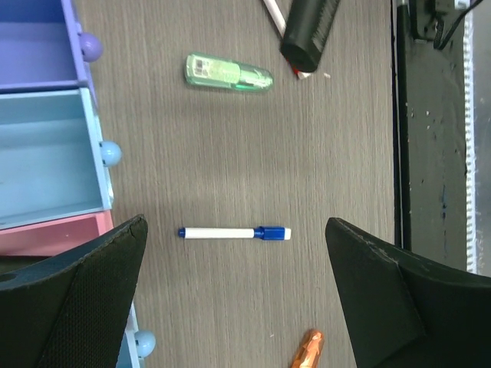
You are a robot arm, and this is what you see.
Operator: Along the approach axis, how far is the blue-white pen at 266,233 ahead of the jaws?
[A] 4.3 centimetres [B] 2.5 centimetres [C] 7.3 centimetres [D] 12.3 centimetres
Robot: C
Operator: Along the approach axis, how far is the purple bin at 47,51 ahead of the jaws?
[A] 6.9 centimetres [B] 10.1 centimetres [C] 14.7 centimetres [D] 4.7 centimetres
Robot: C
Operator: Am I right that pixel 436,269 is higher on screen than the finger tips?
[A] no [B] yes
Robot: A
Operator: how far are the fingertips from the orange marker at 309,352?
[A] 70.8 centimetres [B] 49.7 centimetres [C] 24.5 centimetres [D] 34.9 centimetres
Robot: C
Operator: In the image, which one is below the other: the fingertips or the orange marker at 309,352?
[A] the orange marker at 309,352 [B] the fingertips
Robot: A
